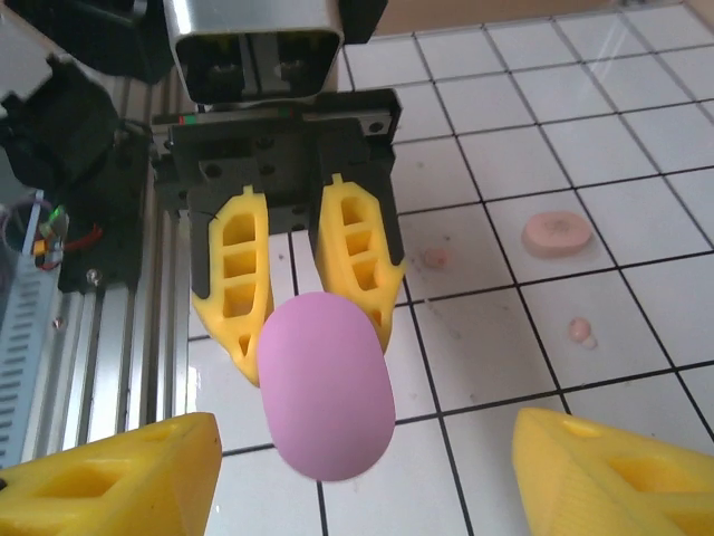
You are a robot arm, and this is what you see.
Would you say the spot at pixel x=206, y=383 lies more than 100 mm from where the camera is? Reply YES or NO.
YES.
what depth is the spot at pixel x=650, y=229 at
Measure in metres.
About 0.432 m.
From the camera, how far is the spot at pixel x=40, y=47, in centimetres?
About 33.2 cm.
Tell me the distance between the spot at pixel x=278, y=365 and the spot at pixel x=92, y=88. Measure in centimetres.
About 34.1 cm.
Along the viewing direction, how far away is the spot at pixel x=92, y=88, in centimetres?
About 35.3 cm.
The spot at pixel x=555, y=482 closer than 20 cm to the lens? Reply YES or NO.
YES.
